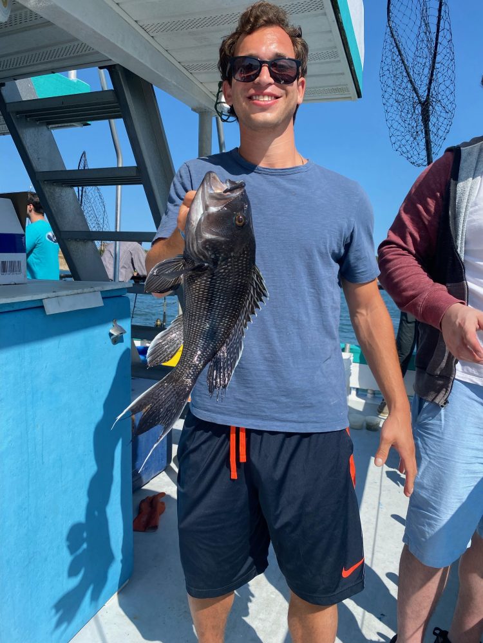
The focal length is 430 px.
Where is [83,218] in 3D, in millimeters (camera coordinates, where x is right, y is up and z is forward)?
(-1572, 1021, 4293)

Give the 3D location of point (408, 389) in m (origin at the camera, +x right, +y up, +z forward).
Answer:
(2.37, -0.97, 6.13)

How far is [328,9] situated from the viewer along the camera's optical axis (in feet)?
9.25

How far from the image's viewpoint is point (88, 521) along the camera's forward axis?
2350 millimetres

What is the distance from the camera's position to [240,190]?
1.44m

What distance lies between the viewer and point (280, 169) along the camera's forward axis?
181 cm

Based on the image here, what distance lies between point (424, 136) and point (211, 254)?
12.9 ft

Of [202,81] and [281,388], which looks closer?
[281,388]

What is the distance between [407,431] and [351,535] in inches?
19.9

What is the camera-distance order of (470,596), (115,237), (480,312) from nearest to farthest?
(480,312) → (470,596) → (115,237)

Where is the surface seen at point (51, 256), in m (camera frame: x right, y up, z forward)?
(-2.71, 0.92, 6.17)

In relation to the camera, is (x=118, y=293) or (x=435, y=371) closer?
(x=435, y=371)

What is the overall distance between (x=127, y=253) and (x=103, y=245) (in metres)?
3.38

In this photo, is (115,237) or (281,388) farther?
(115,237)

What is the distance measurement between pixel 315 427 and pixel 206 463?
1.61 feet

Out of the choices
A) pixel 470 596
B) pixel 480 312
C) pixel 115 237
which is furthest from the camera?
pixel 115 237

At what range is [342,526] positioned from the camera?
72.1 inches

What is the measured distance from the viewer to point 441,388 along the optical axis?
1962 mm

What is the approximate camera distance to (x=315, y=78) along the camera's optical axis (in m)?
3.98

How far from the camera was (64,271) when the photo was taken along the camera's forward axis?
9344 millimetres

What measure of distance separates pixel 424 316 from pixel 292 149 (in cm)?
94

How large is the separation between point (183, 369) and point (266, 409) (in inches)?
16.8

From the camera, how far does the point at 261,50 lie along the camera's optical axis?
5.50ft
